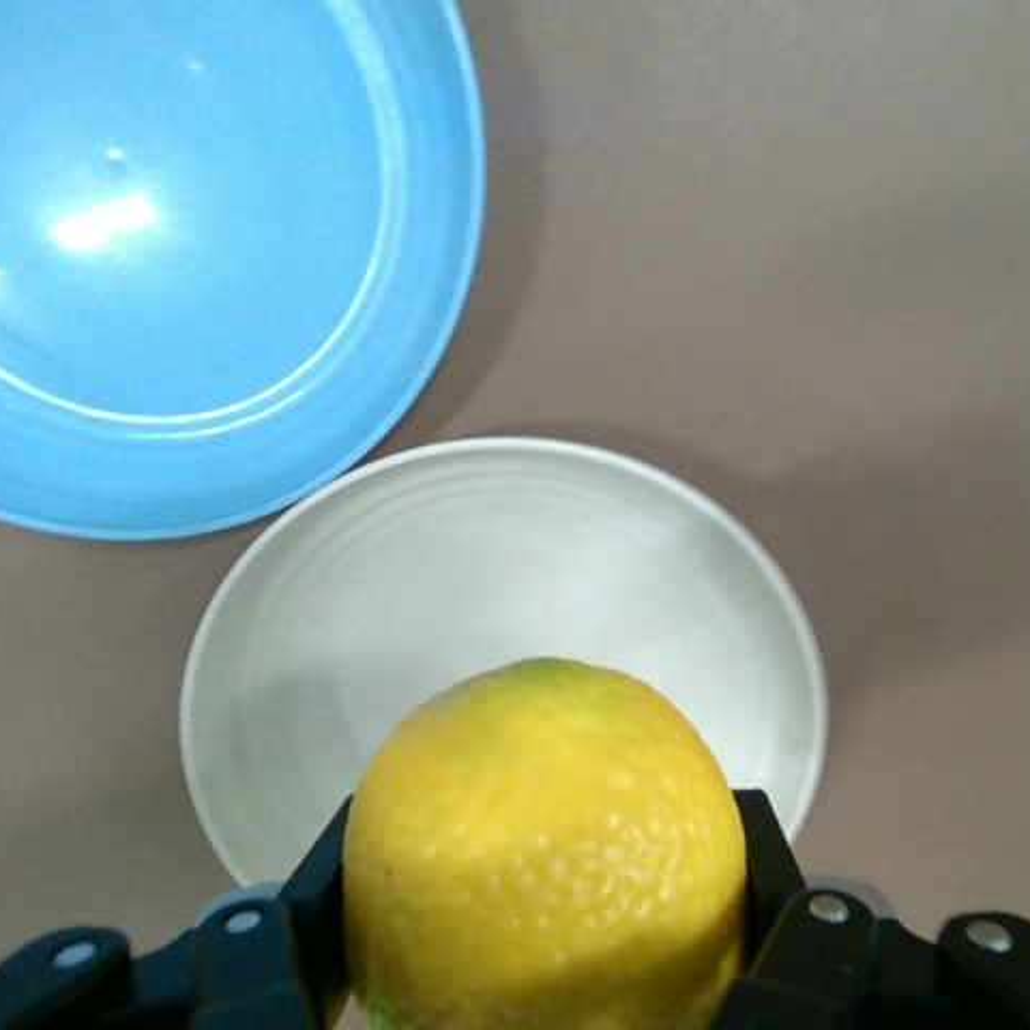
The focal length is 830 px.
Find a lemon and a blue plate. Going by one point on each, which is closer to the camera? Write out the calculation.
Lemon: at (548, 837), depth: about 11.4 cm
Blue plate: at (204, 209), depth: about 23.0 cm
Comparison: 11.4 < 23.0
Closer to the camera: lemon
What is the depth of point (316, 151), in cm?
22.5
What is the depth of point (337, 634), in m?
0.27
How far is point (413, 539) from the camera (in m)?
0.26
